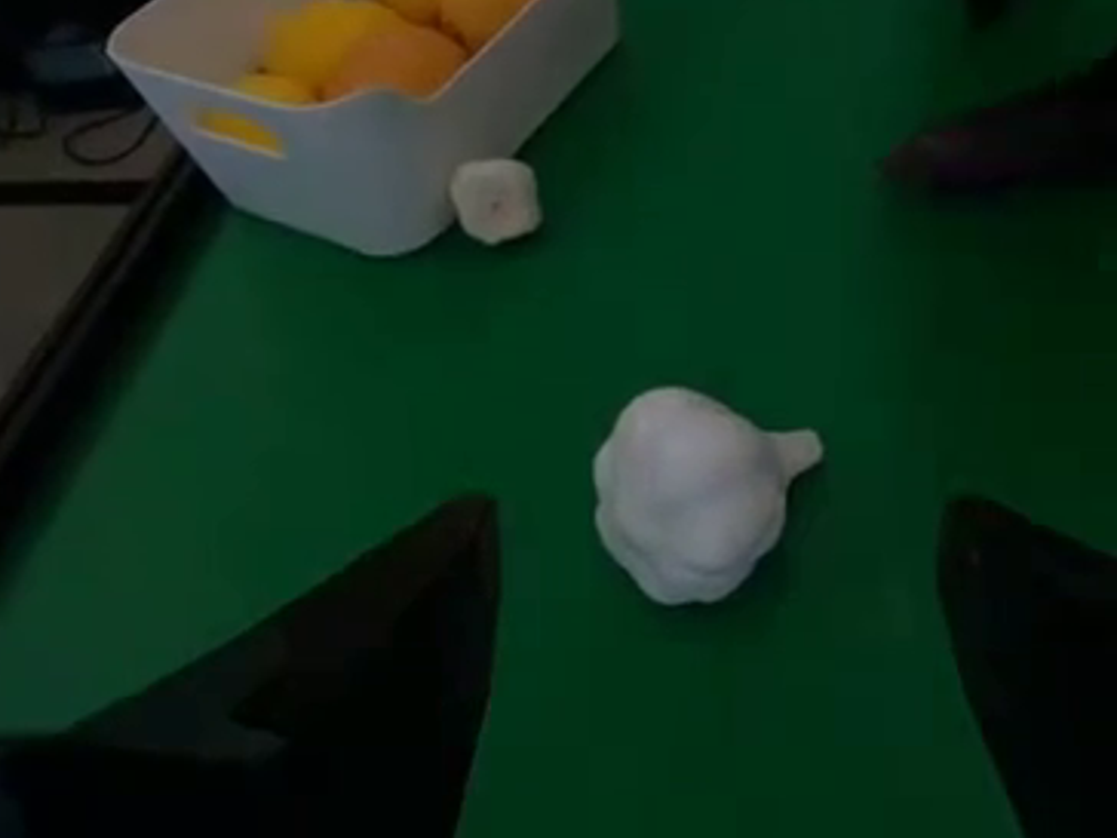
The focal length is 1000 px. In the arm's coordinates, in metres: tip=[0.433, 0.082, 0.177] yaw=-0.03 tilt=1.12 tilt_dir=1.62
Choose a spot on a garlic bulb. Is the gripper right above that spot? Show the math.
Garlic bulb: at (695, 489)
Spot straight below the gripper: below the image
Offset right in the image ≈ -0.017 m
Offset up in the image ≈ 0.097 m
Image right, in the arm's axes = (cos(yaw), sin(yaw)) = (cos(-0.03), sin(-0.03)) = (1.000, -0.030)
Image up, in the arm's axes = (-sin(yaw), cos(yaw)) = (0.030, 1.000)
Move = offset right × image right + offset up × image up = -0.017 × (1.000, -0.030) + 0.097 × (0.030, 1.000) = (-0.014, 0.098) m
New position = tip + move = (0.433, 0.082) + (-0.014, 0.098) = (0.419, 0.180) m
Distance to move = √((-0.014)² + 0.098²) = 0.099 m
Lined up (within 0.02 m)? 0.099 ≥ 0.02, so no
